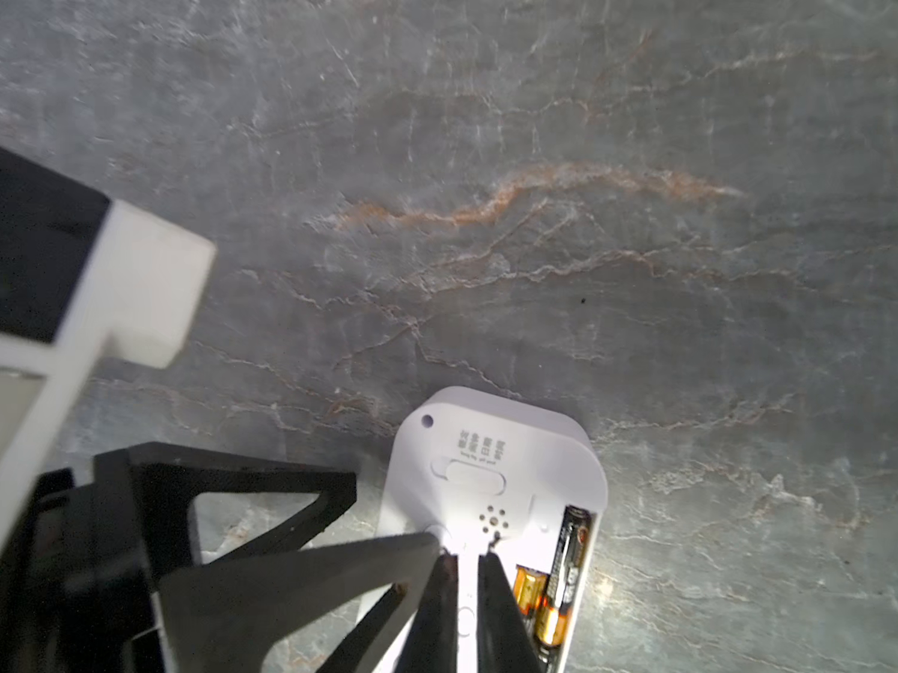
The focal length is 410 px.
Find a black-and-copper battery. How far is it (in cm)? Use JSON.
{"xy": [553, 609], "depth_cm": 13.5}
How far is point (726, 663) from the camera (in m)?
0.172
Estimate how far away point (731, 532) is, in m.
0.170
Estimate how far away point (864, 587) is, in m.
0.164
